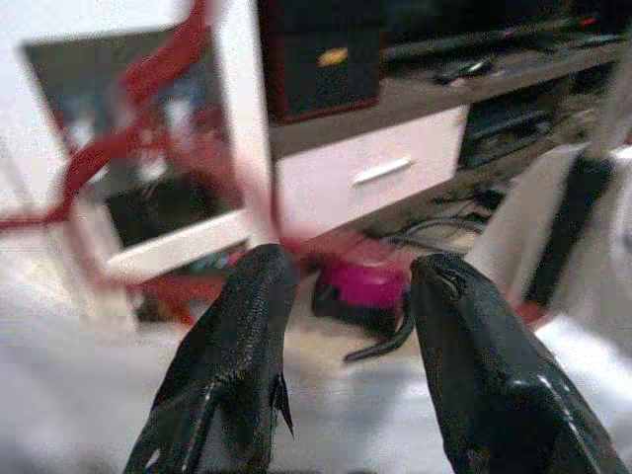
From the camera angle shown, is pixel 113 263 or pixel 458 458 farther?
pixel 113 263

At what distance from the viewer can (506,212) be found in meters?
0.41

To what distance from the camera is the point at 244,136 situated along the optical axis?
71.4cm

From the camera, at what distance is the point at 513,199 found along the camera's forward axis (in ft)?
1.31

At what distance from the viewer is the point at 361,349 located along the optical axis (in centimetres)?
109.1

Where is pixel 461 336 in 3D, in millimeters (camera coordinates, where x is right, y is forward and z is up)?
(25, 70, -17)

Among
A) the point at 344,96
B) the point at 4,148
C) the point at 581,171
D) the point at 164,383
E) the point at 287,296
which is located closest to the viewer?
the point at 164,383

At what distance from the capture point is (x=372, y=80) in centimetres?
87.0

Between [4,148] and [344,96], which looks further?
[344,96]

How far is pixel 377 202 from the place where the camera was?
1013 mm

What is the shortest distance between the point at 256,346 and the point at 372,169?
0.90m

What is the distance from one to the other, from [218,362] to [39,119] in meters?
0.62

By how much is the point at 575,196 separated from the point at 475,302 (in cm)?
31.7

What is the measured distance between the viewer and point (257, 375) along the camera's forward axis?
6.4 centimetres

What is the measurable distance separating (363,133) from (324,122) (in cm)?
9.7

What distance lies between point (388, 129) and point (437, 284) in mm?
881

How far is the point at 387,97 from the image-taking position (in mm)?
961

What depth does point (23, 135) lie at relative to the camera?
20.96 inches

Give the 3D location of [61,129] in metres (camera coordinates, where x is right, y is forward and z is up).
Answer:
(-0.359, 0.557, 0.148)

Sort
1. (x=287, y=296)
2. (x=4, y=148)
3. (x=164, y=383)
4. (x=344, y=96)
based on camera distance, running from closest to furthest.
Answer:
(x=164, y=383)
(x=287, y=296)
(x=4, y=148)
(x=344, y=96)

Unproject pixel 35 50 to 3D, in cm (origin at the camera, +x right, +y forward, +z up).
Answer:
(-34.9, 49.2, 22.8)

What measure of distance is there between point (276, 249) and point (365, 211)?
36.26 inches

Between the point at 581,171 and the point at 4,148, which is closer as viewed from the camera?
the point at 581,171
